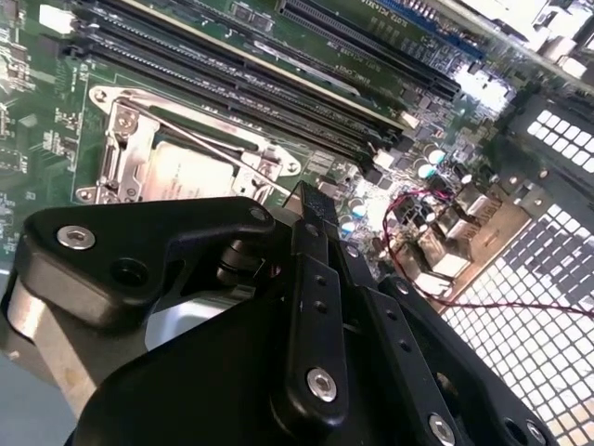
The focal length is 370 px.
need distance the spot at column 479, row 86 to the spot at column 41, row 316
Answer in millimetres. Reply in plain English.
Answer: The distance separating the spot at column 479, row 86 and the spot at column 41, row 316 is roughly 195 millimetres.
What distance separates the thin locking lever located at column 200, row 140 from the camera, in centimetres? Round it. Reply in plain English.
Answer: Along the camera's viewing axis, the thin locking lever located at column 200, row 140 is 18 centimetres out.
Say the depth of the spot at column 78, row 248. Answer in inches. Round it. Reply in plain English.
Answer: The camera sees the spot at column 78, row 248 at a depth of 3 inches.
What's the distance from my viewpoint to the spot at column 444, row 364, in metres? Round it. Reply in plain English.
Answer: From the lens, the spot at column 444, row 364 is about 0.09 metres away.
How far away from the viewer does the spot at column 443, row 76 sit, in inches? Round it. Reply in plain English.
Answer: From the viewpoint of this photo, the spot at column 443, row 76 is 7 inches away.
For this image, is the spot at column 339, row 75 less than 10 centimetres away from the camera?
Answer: nope
